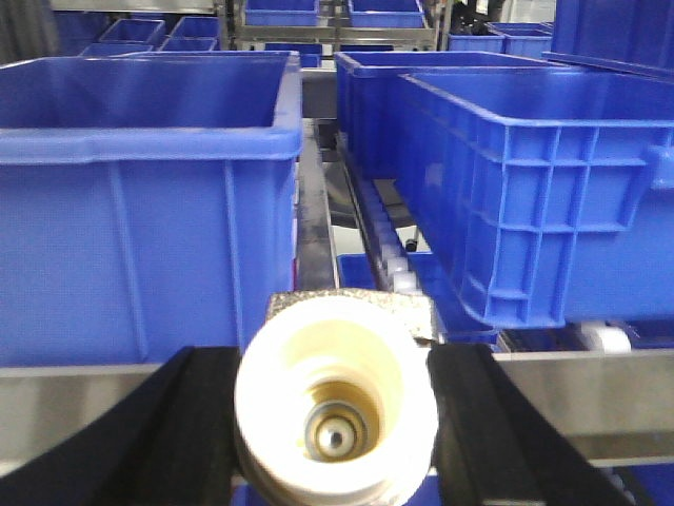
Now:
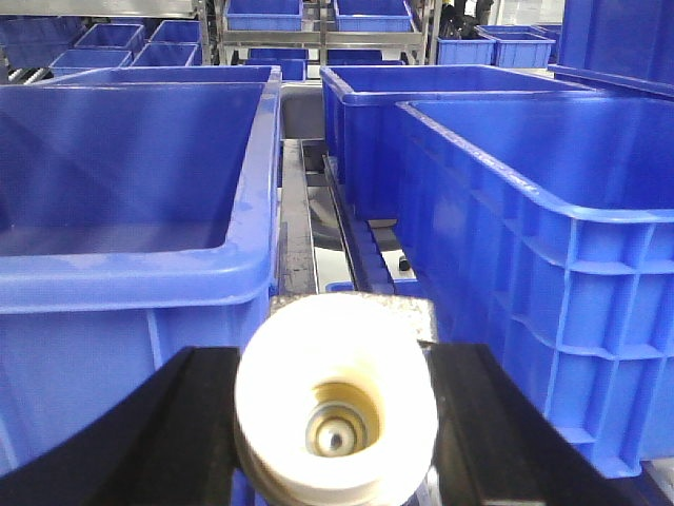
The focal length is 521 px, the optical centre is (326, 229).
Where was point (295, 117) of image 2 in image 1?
[311, 100]
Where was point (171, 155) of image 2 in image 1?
[207, 116]
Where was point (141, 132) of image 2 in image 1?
[183, 95]
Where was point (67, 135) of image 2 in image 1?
[122, 97]
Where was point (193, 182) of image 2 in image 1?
hidden
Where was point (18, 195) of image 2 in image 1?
hidden
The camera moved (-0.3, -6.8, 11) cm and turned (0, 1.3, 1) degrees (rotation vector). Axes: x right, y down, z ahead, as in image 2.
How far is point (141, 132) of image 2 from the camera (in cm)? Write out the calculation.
Match in image 1: (183, 95)
Lens distortion: small
Without the rotation = (183, 95) rotated by (0, -1.3, -1) degrees = (168, 97)
Shift in y = 97 − 132 = -35 px
Pixels from centre = 97 − 229 = -132 px
Depth = (focal length × move down − pixels from centre × move ahead) / shift = (521 × (-6.8) − (-132) × 11) / (-35) = (-3542.8 − (-1452)) / (-35) = -2090.8 / (-35) = 59.7 cm
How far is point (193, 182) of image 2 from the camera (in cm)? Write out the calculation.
Match in image 1: hidden, so can't triangulate
Estimated depth ≈ 62.9 cm
